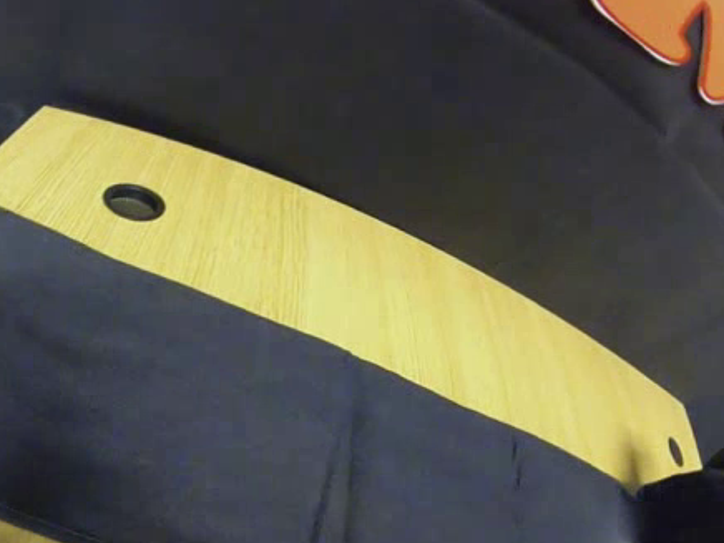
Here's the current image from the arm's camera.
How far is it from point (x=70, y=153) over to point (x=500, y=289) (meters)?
0.554 meters

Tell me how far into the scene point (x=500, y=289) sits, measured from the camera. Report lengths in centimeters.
71.8 centimeters

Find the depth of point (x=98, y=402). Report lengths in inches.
11.0 inches

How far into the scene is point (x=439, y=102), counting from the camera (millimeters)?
531 millimeters

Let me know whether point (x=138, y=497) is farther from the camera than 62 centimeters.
no

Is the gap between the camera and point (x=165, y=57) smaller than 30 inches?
yes

